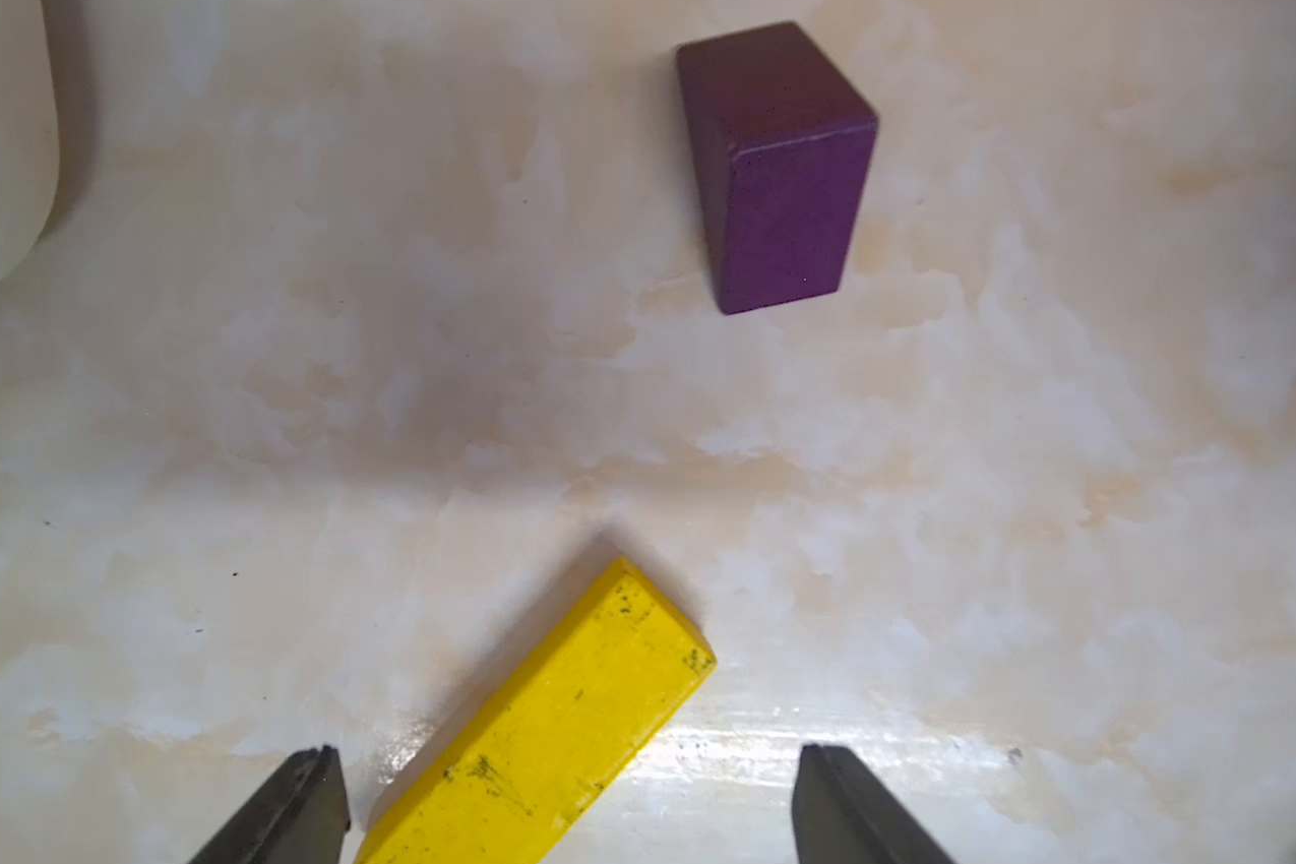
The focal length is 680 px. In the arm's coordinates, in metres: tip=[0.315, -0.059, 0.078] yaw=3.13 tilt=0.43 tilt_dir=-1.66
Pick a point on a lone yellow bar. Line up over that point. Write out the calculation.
Lone yellow bar: pixel (536, 758)
Where the gripper would land: (555, 643)
Error right in the picture ~ -0.005 m
Error up in the picture ~ -0.024 m
Picture right, in the arm's axes = (cos(yaw), sin(yaw)) = (cos(3.13), sin(3.13)) = (-1.000, 0.012)
Picture up, in the arm's axes = (-sin(yaw), cos(yaw)) = (-0.012, -1.000)
Move = error right * picture right + error up * picture up = -0.005 * (-1.000, 0.012) + (-0.024) * (-0.012, -1.000) = (0.005, 0.024) m
New position = tip + move = (0.315, -0.059) + (0.005, 0.024) = (0.320, -0.035) m
Distance to move = sqrt(0.005**2 + 0.024**2) = 0.025 m
Lined up before the move (within 0.02 m)? 0.025 >= 0.02, so no
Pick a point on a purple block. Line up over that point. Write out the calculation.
Purple block: pixel (777, 161)
Where the gripper would land: (555, 643)
Error right in the picture ~ 0.043 m
Error up in the picture ~ 0.093 m
Picture right, in the arm's axes = (cos(yaw), sin(yaw)) = (cos(3.13), sin(3.13)) = (-1.000, 0.012)
Picture up, in the arm's axes = (-sin(yaw), cos(yaw)) = (-0.012, -1.000)
Move = error right * picture right + error up * picture up = 0.043 * (-1.000, 0.012) + 0.093 * (-0.012, -1.000) = (-0.044, -0.092) m
New position = tip + move = (0.315, -0.059) + (-0.044, -0.092) = (0.271, -0.151) m
Distance to move = sqrt((-0.044)**2 + (-0.092)**2) = 0.102 m
Lined up before the move (within 0.02 m)? 0.102 >= 0.02, so no
